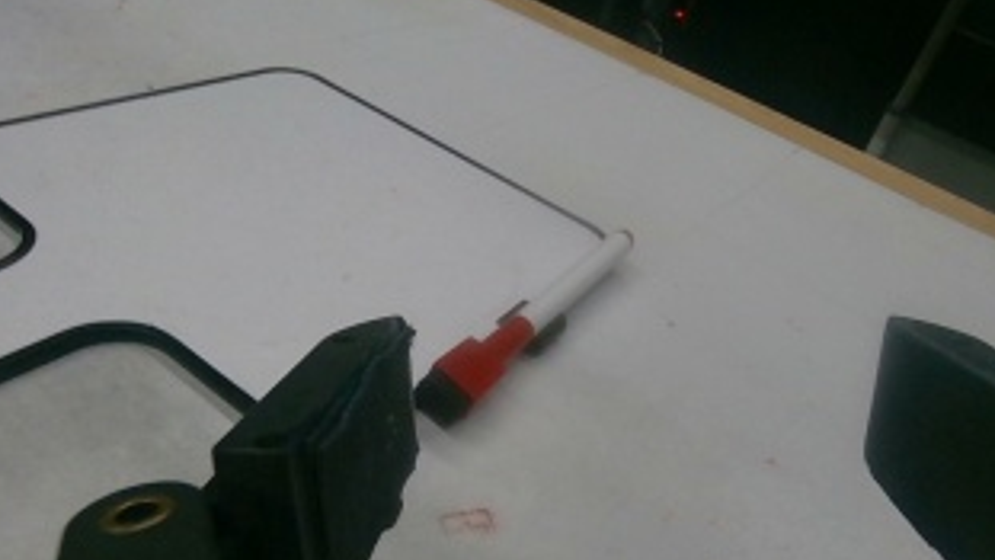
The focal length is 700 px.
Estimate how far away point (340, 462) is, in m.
0.074
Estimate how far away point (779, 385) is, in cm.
25.5
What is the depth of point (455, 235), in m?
0.272
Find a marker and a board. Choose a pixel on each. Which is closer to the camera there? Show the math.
Marker: pixel (529, 331), depth ≈ 23.3 cm
Board: pixel (231, 184), depth ≈ 26.5 cm
Compare the depths: 23.3 < 26.5
Closer: marker
